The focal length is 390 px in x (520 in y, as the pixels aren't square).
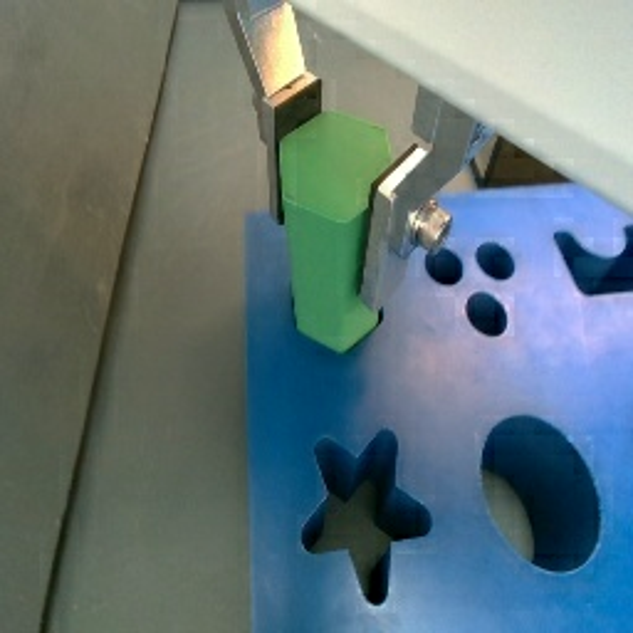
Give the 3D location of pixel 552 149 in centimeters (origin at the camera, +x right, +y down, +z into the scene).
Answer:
(3.9, -2.1, 6.2)

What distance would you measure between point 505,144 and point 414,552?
22.0 cm

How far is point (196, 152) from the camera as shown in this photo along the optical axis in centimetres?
30.6

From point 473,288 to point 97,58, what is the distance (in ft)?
0.91

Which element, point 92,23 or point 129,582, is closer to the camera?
point 129,582

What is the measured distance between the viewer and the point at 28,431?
180mm

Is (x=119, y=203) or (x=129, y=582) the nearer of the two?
(x=129, y=582)

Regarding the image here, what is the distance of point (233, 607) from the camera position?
0.17m

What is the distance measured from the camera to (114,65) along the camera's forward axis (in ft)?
0.95

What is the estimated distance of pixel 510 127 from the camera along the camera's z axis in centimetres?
6.5

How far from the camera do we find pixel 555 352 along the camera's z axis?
17.2 centimetres

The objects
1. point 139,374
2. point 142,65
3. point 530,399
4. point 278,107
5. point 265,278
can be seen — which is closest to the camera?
point 278,107

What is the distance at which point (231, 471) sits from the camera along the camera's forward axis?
19.9 centimetres

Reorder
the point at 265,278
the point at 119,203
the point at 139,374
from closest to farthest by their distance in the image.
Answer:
the point at 265,278, the point at 139,374, the point at 119,203

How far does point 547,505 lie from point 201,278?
0.696 ft

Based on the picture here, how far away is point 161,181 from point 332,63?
181 mm

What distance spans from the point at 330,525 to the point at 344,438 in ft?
0.17

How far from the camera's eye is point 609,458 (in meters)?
0.15

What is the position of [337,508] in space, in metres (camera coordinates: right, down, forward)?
(0.014, 0.070, 0.191)

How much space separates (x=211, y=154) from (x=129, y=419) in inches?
6.62

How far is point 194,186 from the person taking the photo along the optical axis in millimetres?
289

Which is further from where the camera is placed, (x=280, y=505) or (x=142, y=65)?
(x=142, y=65)

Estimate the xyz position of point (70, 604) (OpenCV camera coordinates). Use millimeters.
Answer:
(-108, 97, 174)
